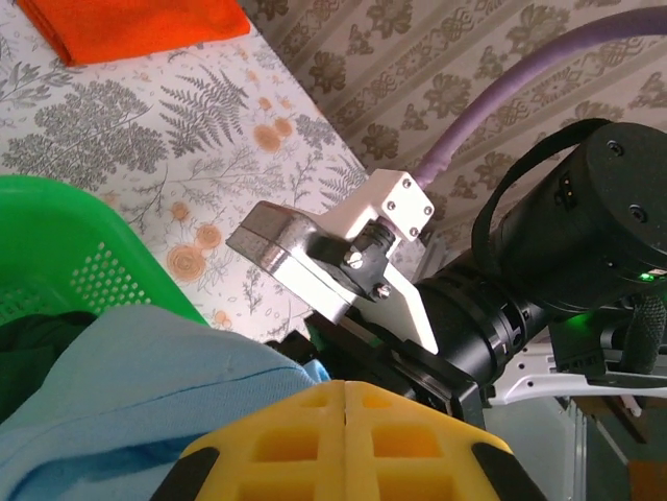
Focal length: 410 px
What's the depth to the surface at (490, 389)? 40.9 cm or so.
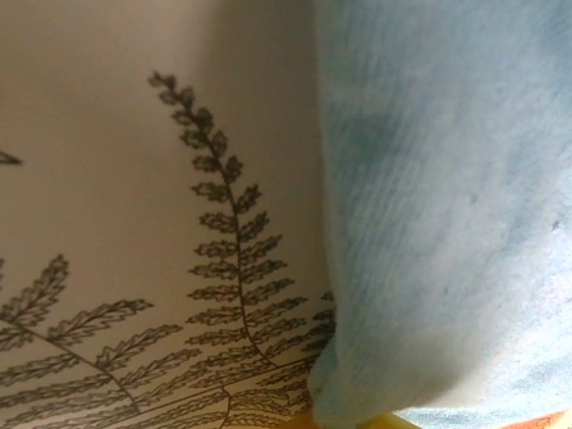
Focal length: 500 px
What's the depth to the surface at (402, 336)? 7.1 cm or so.
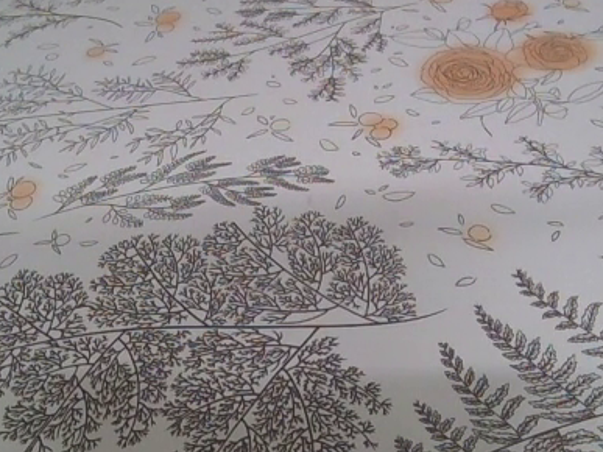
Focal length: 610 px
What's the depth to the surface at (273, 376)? 17.6 cm or so.
